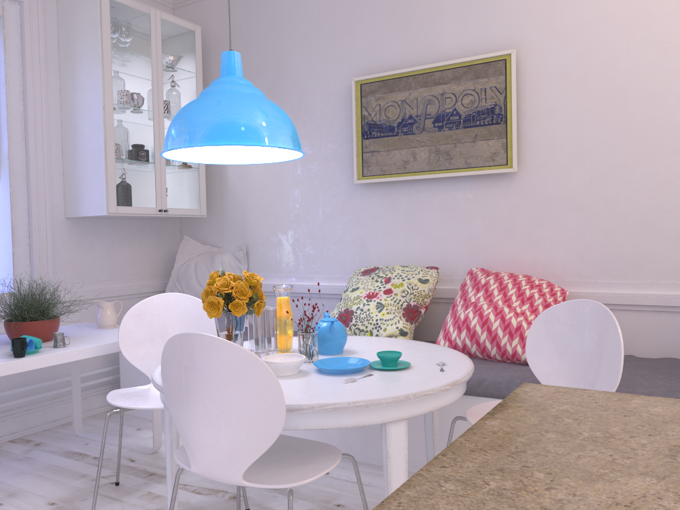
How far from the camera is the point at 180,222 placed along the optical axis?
449 centimetres

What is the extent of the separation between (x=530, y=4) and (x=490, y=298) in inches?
60.7

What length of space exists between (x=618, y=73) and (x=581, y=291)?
42.2 inches

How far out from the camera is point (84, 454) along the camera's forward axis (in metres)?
3.07

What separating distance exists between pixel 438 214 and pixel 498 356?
971 mm

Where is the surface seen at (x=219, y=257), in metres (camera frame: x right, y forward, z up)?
(-0.84, 4.22, -0.02)

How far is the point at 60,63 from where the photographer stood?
12.0 feet

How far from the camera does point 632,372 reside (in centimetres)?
253

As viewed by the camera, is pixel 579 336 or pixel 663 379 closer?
pixel 579 336

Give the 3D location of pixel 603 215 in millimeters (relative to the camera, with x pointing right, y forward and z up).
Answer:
(1299, 2977, 193)

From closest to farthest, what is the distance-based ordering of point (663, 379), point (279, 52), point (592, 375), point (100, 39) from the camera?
1. point (592, 375)
2. point (663, 379)
3. point (100, 39)
4. point (279, 52)

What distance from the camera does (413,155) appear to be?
11.2 ft

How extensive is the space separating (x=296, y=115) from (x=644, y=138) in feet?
6.71

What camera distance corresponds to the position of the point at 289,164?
156 inches

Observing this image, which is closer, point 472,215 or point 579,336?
point 579,336

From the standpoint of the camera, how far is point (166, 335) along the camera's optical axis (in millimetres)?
2729

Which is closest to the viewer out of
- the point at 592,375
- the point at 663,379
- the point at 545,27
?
the point at 592,375

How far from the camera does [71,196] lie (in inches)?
144

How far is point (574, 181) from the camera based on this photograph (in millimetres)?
3040

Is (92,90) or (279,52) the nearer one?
(92,90)

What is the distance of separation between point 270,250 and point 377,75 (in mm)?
1344

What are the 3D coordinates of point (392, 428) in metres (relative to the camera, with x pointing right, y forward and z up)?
(0.15, 1.73, -0.50)

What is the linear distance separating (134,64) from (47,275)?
54.0 inches
